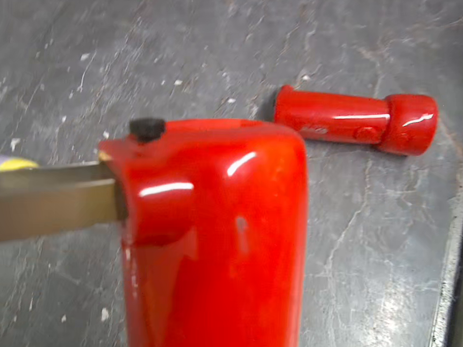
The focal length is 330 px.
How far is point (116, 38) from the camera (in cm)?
35.1
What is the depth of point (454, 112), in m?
0.301
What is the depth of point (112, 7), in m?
0.376
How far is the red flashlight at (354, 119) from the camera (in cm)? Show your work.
Physical span ~ 12.1 cm
Edges: (274, 114), (436, 126)
Span in pixels = sqrt((436 - 274)**2 + (126 - 114)**2) = 162 px
Distance from the camera = focal length * physical span / span in pixels = 330 * 12.1 / 162 = 24.6 cm
